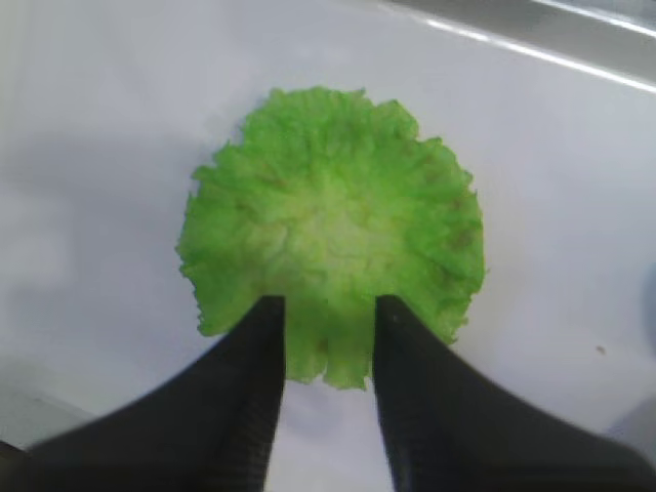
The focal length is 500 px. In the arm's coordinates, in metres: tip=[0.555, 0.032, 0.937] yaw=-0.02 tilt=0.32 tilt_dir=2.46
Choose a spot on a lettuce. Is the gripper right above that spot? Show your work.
Lettuce: at (329, 212)
Where the gripper would land: (377, 261)
Gap right in the image ≈ -0.019 m
Gap up in the image ≈ 0.019 m
Image right, in the arm's axes = (cos(yaw), sin(yaw)) = (cos(-0.02), sin(-0.02)) = (1.000, -0.020)
Image up, in the arm's axes = (-sin(yaw), cos(yaw)) = (0.020, 1.000)
Move = gap right × image right + gap up × image up = -0.019 × (1.000, -0.020) + 0.019 × (0.020, 1.000) = (-0.019, 0.019) m
Target = tip + move = (0.555, 0.032) + (-0.019, 0.019) = (0.536, 0.051) m
Length of the move = √((-0.019)² + 0.019²) = 0.027 m
Lined up (within 0.02 m)? 0.027 ≥ 0.02, so no
